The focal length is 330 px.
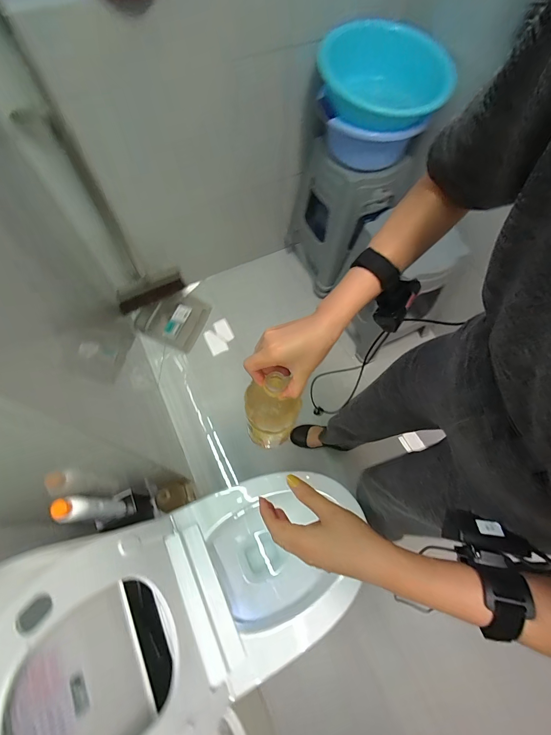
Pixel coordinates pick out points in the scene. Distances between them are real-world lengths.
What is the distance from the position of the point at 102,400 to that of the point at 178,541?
2.426 feet

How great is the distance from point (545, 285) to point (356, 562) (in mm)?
284

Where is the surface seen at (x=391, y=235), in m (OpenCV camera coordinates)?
(0.133, -0.151, 0.376)

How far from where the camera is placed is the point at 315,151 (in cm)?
112.5

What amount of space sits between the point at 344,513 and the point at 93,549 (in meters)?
0.468

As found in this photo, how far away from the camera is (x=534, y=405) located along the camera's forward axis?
280 millimetres

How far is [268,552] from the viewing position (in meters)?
0.932

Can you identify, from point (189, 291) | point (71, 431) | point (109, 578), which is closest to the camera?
point (109, 578)

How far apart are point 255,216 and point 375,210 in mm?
522

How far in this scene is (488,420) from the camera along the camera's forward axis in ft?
1.219

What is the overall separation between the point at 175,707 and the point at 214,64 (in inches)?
56.58

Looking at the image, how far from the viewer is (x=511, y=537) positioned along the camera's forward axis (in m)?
0.307

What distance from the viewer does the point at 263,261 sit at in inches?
63.99

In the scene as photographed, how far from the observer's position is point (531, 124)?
23.0 centimetres

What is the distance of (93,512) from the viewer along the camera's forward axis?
2.249ft

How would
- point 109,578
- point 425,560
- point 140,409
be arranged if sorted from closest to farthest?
1. point 425,560
2. point 109,578
3. point 140,409

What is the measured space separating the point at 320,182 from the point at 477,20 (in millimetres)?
652

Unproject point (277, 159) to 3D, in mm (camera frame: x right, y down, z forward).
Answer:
(7, -798, 1259)

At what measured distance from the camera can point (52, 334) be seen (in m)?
1.169

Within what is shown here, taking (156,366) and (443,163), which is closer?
(443,163)

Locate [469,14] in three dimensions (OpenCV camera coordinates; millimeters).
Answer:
(604, -1099, 1024)

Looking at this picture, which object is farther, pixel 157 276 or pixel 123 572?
pixel 157 276

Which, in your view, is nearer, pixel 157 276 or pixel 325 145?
pixel 325 145
